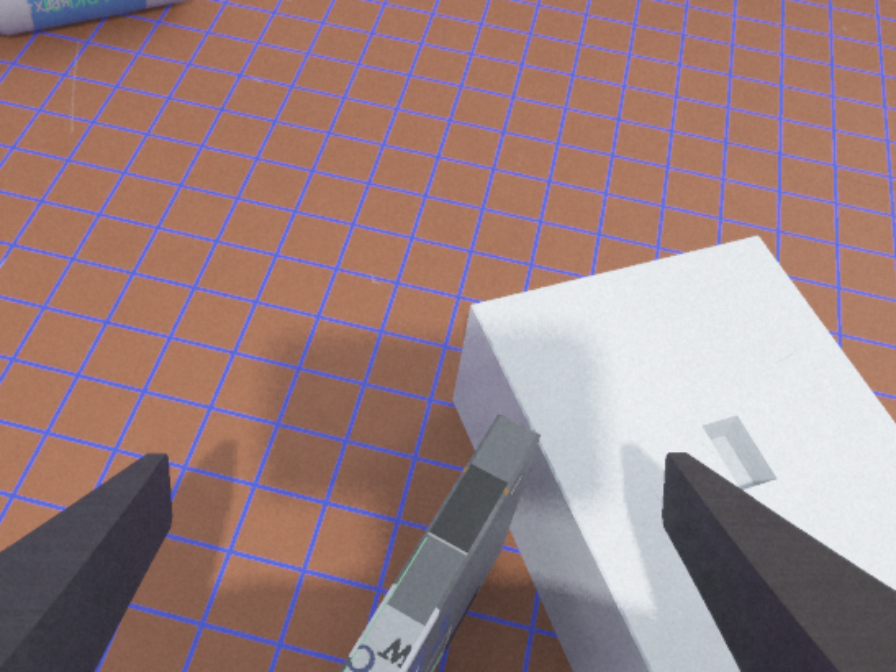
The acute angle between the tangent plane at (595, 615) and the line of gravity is 0 deg.
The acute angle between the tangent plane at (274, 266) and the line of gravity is 90 deg.
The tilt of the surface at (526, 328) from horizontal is 0 deg.
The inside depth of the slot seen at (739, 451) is 1 cm.
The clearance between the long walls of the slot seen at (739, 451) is 1 cm.
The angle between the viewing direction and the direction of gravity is 37 deg.
